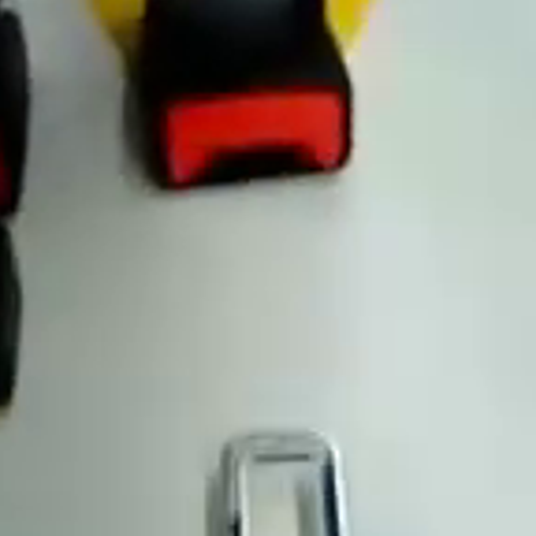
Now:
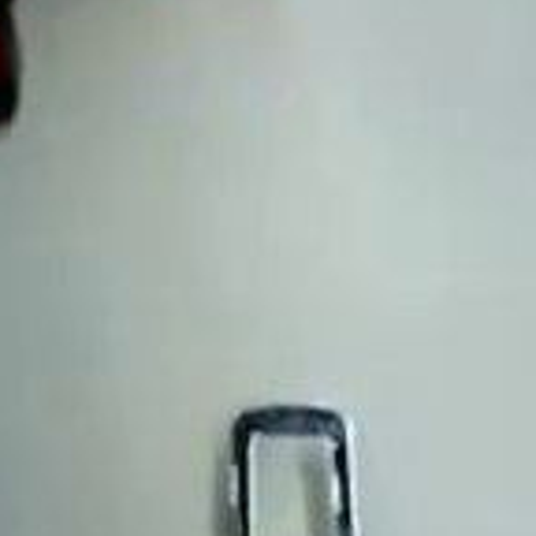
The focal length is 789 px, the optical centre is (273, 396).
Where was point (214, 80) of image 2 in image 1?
[254, 359]
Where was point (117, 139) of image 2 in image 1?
[134, 441]
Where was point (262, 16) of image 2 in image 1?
[315, 263]
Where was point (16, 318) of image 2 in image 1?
out of view
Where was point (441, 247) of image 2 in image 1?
out of view
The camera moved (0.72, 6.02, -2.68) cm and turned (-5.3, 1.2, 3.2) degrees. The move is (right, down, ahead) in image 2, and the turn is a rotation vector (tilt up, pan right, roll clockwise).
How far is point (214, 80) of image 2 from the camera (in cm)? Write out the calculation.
In image 1: (254, 359)
Lens distortion: too large to triangulate
Depth by eye ≈ 19.6 cm
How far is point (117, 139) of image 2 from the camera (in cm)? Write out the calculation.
In image 1: (134, 441)
Lens distortion: too large to triangulate
Depth by eye ≈ 18.7 cm
